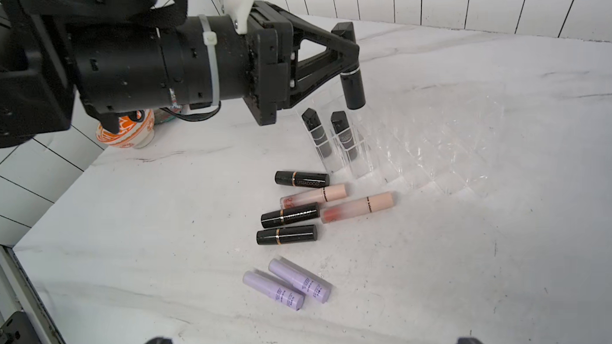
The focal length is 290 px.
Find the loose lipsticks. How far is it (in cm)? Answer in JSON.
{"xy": [290, 214], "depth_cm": 39.1}
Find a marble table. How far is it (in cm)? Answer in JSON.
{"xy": [519, 287], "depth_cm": 28.9}
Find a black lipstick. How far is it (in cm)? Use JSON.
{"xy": [353, 89], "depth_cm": 28.2}
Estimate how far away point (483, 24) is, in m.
0.50
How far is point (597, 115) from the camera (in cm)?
35.3
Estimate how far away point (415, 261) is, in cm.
33.1
